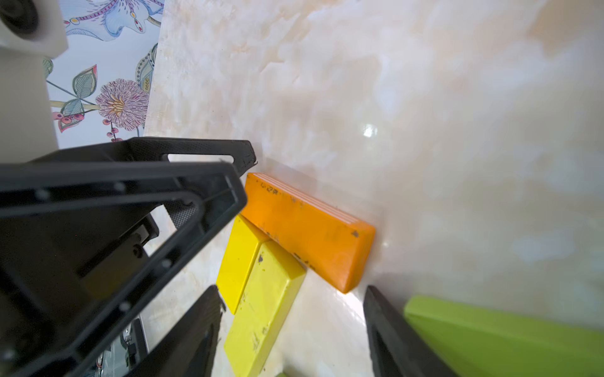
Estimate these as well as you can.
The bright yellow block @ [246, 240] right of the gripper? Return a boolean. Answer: false
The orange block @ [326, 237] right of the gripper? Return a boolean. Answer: true
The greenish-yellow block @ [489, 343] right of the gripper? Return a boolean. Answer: true
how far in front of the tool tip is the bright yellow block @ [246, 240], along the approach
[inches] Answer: approx. 1.8 inches
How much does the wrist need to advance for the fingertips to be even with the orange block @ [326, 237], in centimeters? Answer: approx. 1.4 centimeters
